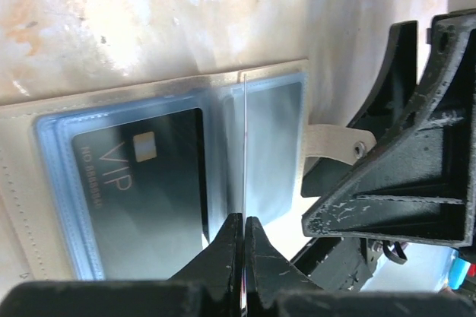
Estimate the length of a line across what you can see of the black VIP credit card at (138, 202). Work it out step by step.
True size ≈ 5.5 cm
Endpoints: (89, 213), (204, 188)
Apparent size = √((204 - 89)² + (213 - 188)²) = 118 px
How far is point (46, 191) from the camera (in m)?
0.119
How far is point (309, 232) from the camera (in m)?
0.185
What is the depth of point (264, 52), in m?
0.165
